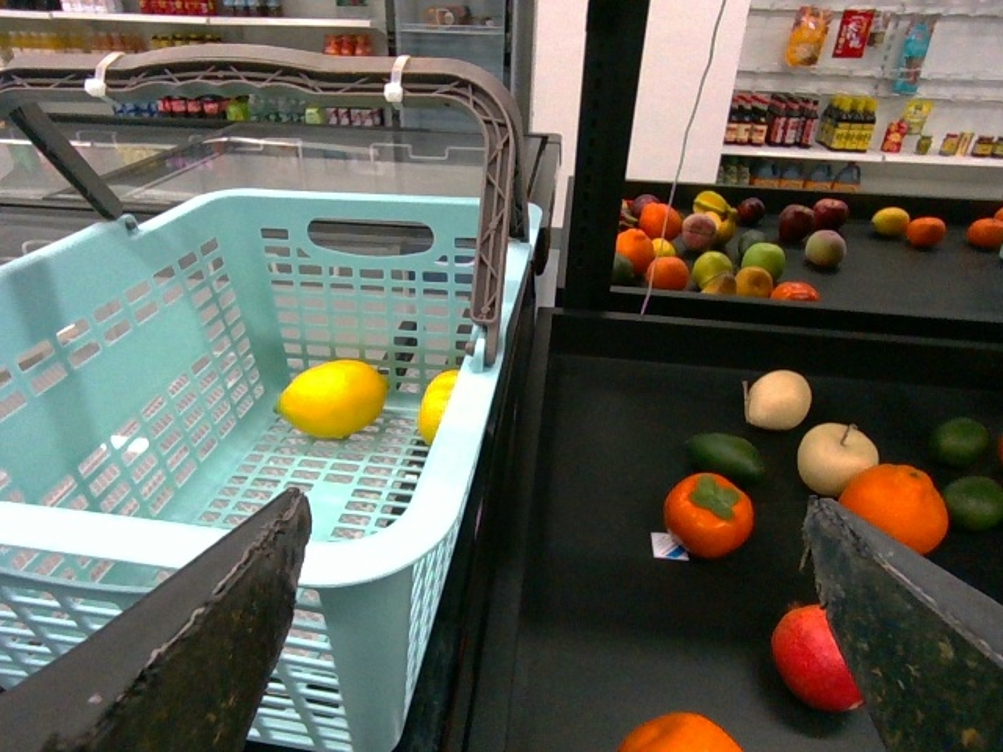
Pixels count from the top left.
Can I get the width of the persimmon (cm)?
8.5
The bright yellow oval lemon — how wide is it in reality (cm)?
6.8
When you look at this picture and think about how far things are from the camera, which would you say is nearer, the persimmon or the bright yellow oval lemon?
bright yellow oval lemon
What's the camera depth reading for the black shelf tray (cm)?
56.6
